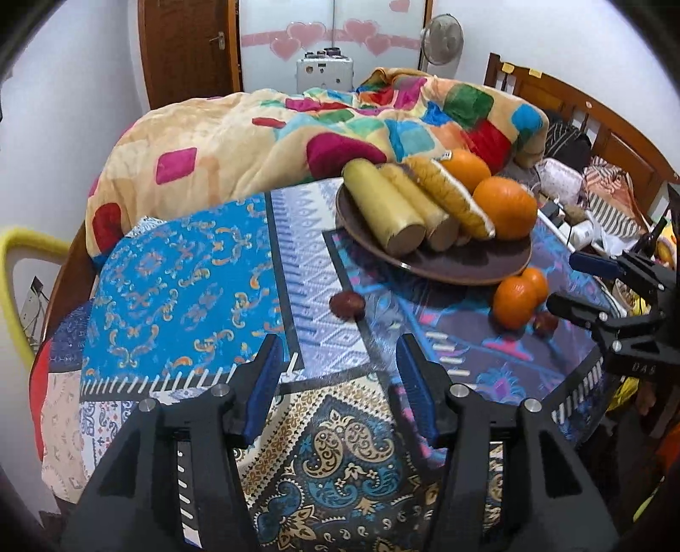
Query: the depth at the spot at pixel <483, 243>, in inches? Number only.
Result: 8
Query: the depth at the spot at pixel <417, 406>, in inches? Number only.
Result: 3
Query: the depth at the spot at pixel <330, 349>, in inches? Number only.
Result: 6
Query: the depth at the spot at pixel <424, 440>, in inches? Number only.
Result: 5
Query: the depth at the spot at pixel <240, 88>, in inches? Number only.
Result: 57
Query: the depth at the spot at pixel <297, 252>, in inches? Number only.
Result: 9
